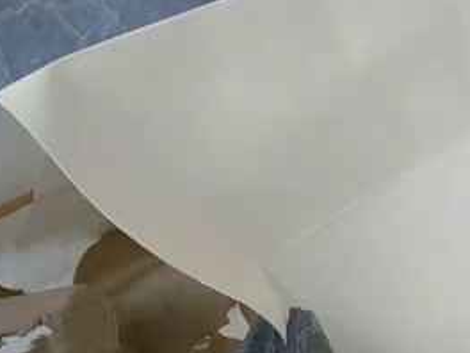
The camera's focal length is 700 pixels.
The photo places point (251, 123) at a depth of 17 centimetres.
In this image, the depth of point (241, 196) is roughly 16 centimetres.
The photo places point (433, 131) at a depth of 19 centimetres.
Along the camera's viewing axis, point (296, 82) is 17 centimetres out.
Point (328, 237) is at a depth of 17 centimetres.
distance from point (205, 102) to point (328, 237) is roughly 4 centimetres
